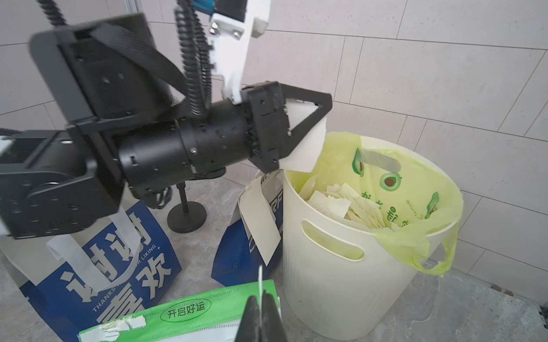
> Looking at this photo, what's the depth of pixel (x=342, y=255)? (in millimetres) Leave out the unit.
348
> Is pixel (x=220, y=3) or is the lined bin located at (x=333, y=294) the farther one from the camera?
lined bin located at (x=333, y=294)
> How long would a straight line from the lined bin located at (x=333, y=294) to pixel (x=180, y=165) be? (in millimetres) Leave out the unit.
321
